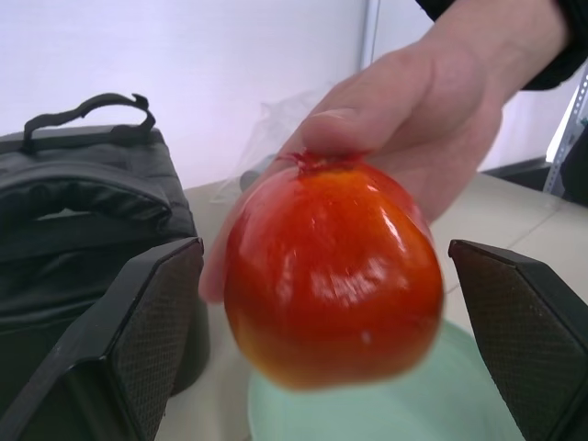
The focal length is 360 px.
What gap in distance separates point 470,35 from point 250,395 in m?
0.245

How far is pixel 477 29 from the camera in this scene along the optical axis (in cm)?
16.2

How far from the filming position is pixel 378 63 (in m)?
0.116

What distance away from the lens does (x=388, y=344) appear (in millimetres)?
83

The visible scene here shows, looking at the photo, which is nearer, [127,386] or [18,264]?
[127,386]

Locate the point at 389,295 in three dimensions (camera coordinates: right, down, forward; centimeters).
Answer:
(2.1, 1.6, 8.2)

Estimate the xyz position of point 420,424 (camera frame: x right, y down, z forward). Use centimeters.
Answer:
(8.7, 14.0, 24.9)

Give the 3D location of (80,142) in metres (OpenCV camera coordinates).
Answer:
(-0.250, -0.093, 0.423)

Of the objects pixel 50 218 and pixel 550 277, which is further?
pixel 50 218

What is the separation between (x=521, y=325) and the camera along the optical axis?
72mm

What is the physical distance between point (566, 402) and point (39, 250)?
270mm

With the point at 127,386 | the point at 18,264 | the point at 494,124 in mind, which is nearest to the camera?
the point at 127,386

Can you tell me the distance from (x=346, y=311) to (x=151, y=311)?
40 mm

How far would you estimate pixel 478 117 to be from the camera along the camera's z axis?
0.153 meters

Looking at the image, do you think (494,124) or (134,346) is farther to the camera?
(494,124)

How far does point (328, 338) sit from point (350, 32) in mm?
834

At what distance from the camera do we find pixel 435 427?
0.813ft

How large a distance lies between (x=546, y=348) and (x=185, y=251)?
0.255 feet

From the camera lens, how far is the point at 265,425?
0.235 metres

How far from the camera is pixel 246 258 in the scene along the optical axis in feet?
0.297

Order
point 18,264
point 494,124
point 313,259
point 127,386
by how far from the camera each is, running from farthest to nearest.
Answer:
point 18,264, point 494,124, point 313,259, point 127,386

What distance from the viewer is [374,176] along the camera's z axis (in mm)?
100

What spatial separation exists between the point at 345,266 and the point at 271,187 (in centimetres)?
3.1
